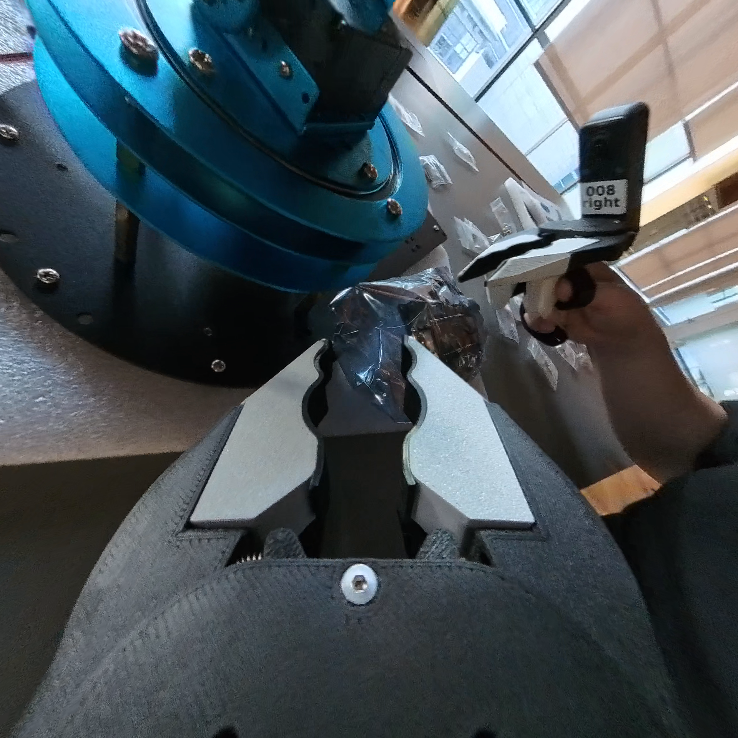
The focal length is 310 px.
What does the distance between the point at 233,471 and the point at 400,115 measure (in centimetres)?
43.1

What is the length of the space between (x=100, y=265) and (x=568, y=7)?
15.180 feet

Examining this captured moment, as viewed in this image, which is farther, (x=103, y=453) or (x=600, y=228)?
(x=600, y=228)

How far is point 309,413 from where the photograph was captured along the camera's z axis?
0.310ft

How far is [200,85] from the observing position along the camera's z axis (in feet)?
0.238

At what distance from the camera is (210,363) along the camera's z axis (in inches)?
4.70

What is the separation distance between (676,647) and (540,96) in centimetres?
497.5

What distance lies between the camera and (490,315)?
320 mm

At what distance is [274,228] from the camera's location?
0.083m

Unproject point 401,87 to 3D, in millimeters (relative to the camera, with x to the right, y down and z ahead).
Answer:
(42, -364, 400)

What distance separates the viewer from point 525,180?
684 mm

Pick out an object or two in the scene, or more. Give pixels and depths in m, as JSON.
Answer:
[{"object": "grey foam mat", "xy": [80, 399], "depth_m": 0.097}]

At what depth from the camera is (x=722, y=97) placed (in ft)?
11.969

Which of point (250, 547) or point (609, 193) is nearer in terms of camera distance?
point (250, 547)

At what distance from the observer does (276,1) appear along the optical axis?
7.2 centimetres

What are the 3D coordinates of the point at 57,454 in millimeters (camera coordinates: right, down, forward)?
(-90, 25, 90)

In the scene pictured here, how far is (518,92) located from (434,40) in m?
1.151

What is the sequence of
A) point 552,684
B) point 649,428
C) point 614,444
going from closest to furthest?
point 552,684
point 649,428
point 614,444
